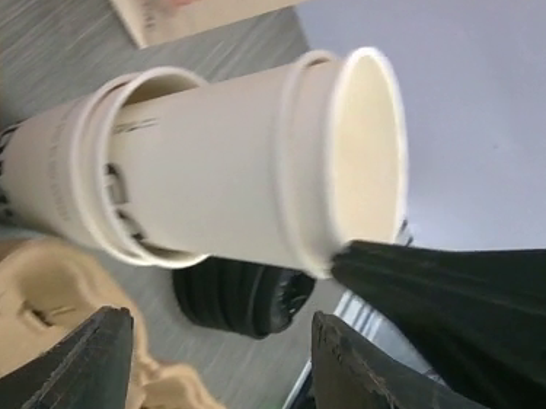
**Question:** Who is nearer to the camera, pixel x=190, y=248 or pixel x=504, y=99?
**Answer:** Pixel x=190, y=248.

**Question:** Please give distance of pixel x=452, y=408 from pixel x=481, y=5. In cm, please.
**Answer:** 51.9 cm.

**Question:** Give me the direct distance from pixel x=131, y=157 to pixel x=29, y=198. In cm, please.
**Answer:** 7.3 cm.

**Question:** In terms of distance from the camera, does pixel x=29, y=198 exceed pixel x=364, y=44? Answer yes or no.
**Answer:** No.

